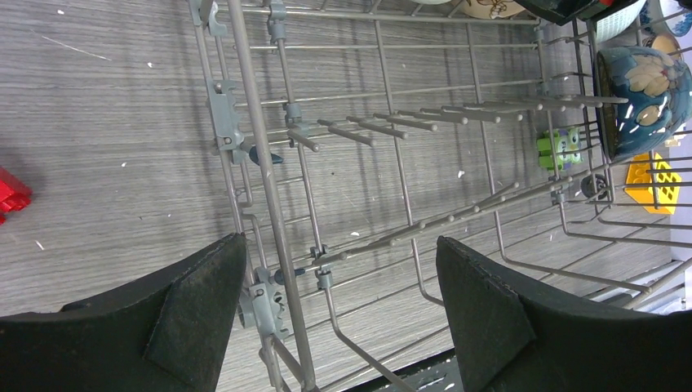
* **the point at column 502, row 184 depth (from camera):** 42.0 centimetres
* **the point at column 188, row 60 or the point at column 309, row 83 farther away:** The point at column 309, row 83
* **the point at column 649, row 131 observed depth:** 33.7 centimetres
* **greater camera distance (the point at column 686, row 216, the point at column 280, row 21):** The point at column 686, row 216
* **the point at column 290, row 113 distance to camera:** 27.9 centimetres
